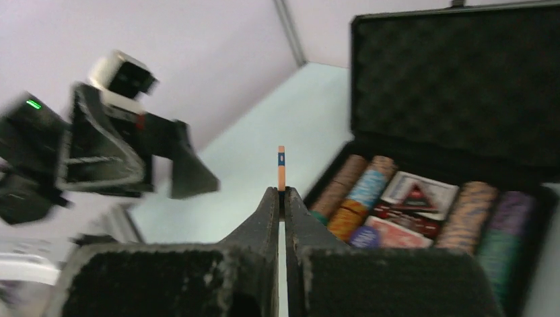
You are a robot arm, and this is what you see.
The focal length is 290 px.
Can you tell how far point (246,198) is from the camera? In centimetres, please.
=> 62.5 centimetres or so.
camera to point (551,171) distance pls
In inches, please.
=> It's about 14.2 inches away.
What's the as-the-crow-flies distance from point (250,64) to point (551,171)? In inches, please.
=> They're about 29.8 inches apart.
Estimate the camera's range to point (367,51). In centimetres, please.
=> Approximately 47.6 centimetres.
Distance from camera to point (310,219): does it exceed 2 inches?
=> Yep.
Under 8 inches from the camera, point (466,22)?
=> Nope.
